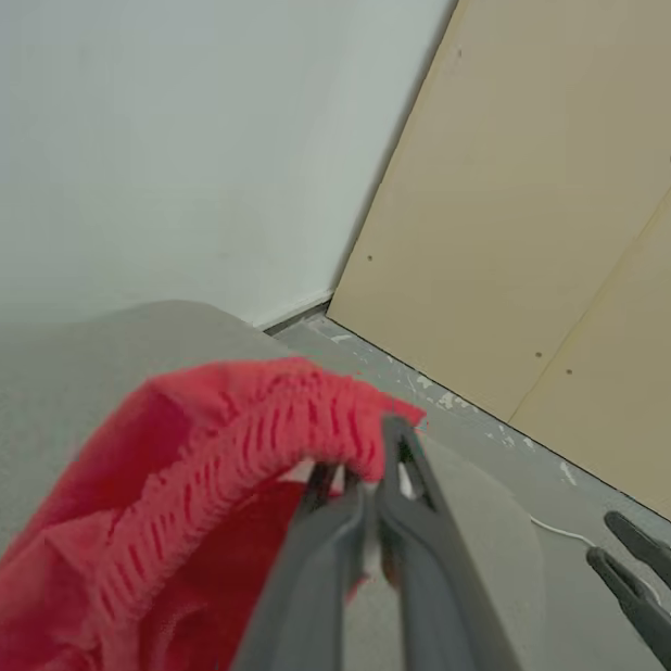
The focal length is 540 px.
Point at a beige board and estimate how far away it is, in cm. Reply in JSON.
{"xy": [591, 63], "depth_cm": 104.2}
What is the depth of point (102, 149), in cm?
57.8
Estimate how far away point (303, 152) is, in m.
0.962
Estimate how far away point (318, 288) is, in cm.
140.4
